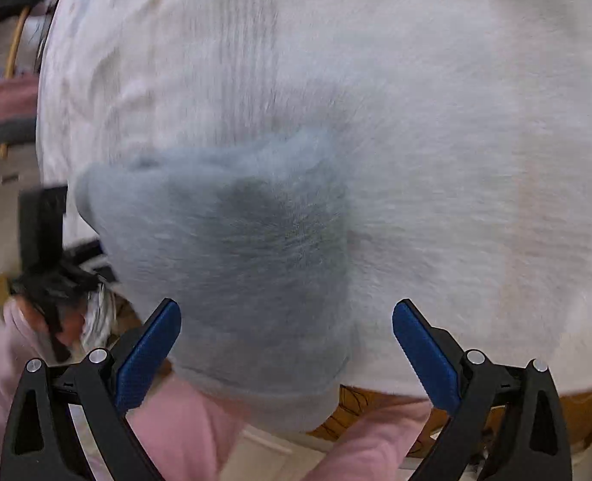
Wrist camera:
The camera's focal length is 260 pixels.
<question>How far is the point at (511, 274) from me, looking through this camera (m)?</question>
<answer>0.124 metres</answer>
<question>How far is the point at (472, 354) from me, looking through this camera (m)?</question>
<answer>0.076 metres</answer>
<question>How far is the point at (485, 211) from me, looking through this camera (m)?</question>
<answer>0.123 metres</answer>
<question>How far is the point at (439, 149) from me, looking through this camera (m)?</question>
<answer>0.126 metres</answer>
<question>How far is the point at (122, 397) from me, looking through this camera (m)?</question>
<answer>0.061 metres</answer>
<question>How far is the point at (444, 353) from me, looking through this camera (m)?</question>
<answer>0.081 metres</answer>
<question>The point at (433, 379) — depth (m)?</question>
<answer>0.082 metres</answer>
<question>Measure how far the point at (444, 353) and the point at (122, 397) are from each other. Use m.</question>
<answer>0.113 metres</answer>
